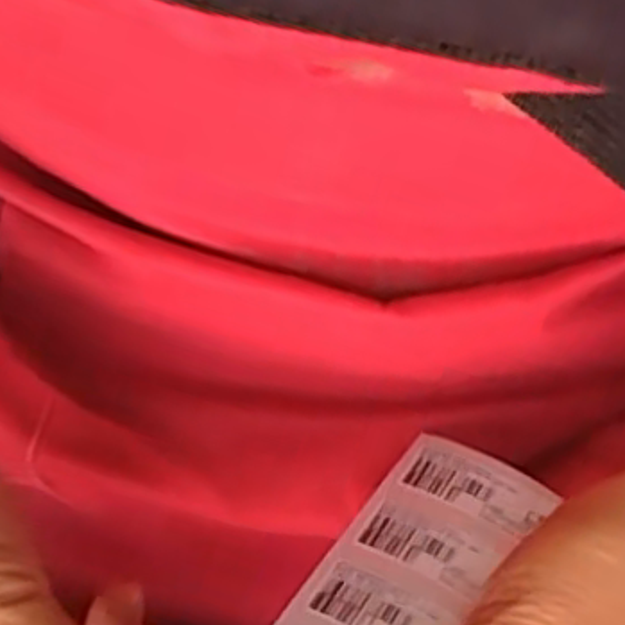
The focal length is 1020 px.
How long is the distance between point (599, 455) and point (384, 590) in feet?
0.314

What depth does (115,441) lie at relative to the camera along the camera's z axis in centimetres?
32.3

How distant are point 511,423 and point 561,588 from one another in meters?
0.096

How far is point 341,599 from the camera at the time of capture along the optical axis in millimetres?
258

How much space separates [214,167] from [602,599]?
0.450 feet

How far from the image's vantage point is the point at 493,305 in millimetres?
279

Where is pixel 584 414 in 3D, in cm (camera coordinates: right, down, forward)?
(8.6, 3.2, 31.4)

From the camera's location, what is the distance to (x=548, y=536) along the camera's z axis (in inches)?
9.09

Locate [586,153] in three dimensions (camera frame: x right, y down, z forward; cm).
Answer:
(6.5, -3.7, 24.5)

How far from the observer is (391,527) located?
0.907 feet

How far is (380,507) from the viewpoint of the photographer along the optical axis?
28.2cm

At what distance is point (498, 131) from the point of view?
0.806 ft

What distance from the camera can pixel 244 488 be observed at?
1.037ft

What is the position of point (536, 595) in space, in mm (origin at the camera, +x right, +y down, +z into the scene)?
(50, 63, 219)

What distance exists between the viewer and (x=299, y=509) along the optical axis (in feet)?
1.059
